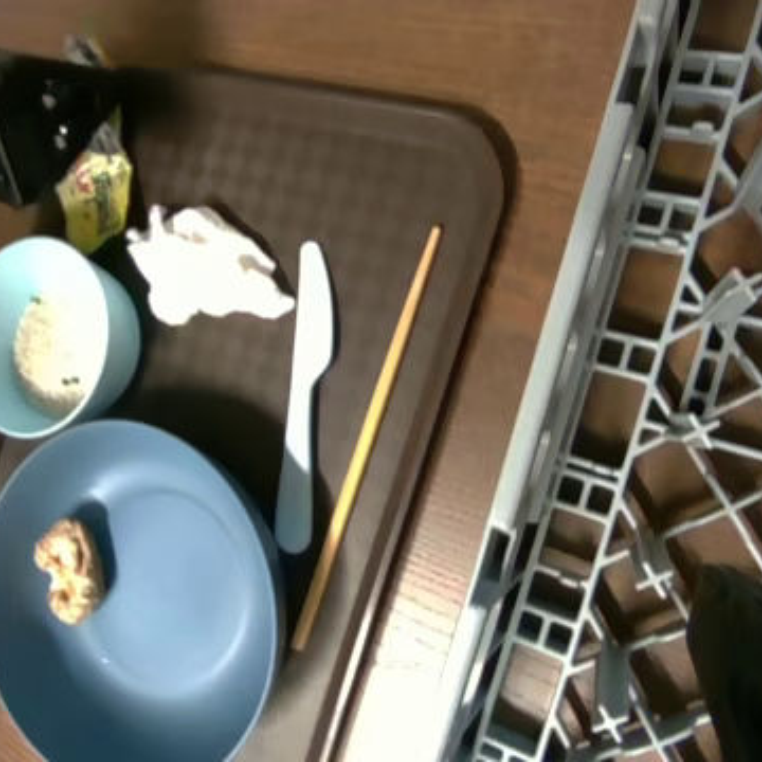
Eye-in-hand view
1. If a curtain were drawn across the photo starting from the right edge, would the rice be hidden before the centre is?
no
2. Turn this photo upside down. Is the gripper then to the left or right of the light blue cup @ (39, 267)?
left
